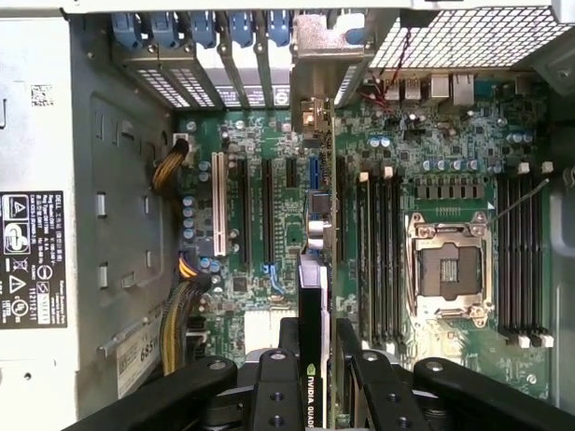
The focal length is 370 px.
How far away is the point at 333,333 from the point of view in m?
0.15

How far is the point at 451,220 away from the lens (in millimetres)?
318

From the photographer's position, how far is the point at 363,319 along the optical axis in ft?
1.05

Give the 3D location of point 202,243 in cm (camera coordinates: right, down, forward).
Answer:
(-7.2, 2.4, 31.2)

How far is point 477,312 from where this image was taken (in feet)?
1.04

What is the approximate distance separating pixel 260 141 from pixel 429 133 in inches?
5.71

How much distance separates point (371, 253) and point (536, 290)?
0.15 metres

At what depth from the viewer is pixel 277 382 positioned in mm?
97

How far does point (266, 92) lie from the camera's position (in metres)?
0.27

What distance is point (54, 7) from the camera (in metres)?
0.17

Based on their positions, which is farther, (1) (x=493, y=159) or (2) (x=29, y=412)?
(1) (x=493, y=159)

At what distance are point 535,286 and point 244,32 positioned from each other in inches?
12.32

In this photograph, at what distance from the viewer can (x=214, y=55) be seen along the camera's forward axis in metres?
0.21

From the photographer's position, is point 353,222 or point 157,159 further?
point 353,222

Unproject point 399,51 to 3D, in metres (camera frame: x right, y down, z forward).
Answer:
(0.076, -0.111, 0.247)

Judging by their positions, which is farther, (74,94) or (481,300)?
(481,300)

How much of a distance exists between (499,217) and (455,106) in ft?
0.34

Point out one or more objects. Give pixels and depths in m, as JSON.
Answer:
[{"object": "bare CPU socket", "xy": [448, 270], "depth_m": 0.318}, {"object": "card", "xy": [313, 298], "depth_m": 0.144}]
